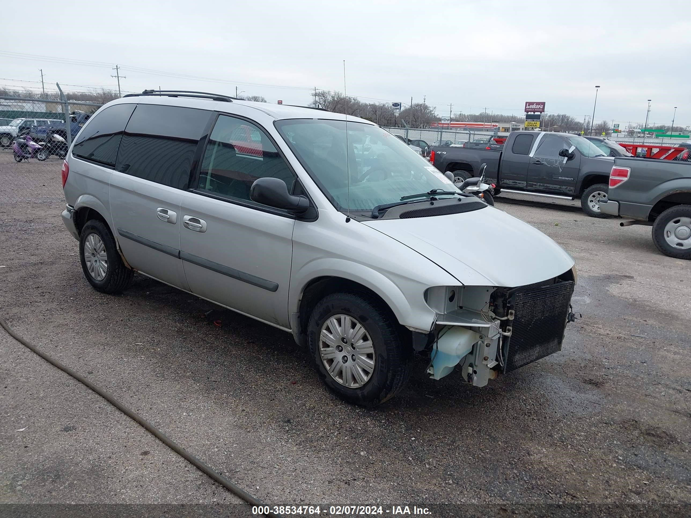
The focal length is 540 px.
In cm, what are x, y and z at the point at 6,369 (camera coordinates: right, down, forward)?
(-245, 80, 392)

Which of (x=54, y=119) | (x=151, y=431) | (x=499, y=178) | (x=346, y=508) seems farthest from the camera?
(x=54, y=119)

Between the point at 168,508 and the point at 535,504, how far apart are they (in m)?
1.80

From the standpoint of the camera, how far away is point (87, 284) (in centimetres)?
588

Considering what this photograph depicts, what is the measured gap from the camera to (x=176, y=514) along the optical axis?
2.56 m

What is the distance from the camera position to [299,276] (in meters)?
3.60

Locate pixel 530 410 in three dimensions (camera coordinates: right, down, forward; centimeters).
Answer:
(125, 102, 365)

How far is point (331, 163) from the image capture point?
3.90 meters

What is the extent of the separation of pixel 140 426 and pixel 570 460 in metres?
2.53

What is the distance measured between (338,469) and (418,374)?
1.30m

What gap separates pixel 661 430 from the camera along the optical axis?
3.45m

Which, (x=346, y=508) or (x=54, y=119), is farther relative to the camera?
(x=54, y=119)

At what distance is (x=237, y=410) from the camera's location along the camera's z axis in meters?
3.46

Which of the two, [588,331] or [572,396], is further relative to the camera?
[588,331]

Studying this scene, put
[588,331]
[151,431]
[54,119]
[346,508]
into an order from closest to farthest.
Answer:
[346,508]
[151,431]
[588,331]
[54,119]

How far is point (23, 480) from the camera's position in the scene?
2.75 meters

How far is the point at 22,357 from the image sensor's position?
13.5ft

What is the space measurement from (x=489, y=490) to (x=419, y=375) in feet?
4.26

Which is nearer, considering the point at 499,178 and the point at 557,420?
the point at 557,420

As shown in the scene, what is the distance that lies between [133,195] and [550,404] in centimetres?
373

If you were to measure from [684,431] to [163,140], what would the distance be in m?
4.42

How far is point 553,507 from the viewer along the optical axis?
2.71m

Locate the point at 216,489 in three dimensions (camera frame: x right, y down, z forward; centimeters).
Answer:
(-65, 117, 274)
